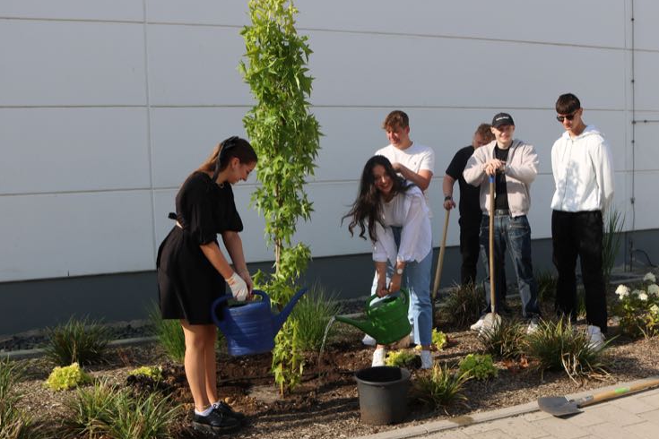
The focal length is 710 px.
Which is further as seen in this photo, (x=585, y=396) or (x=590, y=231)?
(x=590, y=231)

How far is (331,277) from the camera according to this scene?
8.21 meters

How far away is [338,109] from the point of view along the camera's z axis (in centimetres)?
812

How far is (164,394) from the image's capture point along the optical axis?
16.5 feet

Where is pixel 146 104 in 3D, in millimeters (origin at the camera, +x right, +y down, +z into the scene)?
(-1876, -1187, 7423)

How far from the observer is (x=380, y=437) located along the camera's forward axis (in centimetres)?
438

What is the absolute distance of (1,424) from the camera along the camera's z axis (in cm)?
406

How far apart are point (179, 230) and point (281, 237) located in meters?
0.88

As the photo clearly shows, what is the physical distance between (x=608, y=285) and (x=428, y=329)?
396cm

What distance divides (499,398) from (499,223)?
1935 mm

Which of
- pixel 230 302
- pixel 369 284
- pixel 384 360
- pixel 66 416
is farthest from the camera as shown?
pixel 369 284

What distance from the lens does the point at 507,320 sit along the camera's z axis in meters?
6.33

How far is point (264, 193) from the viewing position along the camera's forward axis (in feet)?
16.3

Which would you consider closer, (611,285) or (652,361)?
(652,361)

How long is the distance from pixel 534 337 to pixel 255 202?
94.0 inches

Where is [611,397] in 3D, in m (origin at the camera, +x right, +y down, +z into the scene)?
(1.98, 1.25, 4.88)

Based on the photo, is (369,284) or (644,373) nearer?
(644,373)

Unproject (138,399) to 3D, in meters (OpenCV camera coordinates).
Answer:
(-1.19, 1.12, 4.53)

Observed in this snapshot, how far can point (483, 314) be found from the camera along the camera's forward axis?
688cm

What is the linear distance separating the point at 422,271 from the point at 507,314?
5.93 ft

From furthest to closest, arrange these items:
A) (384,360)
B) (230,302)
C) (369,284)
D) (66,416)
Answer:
(369,284)
(230,302)
(384,360)
(66,416)

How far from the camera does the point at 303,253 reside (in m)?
5.02

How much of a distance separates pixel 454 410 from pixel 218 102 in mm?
4365
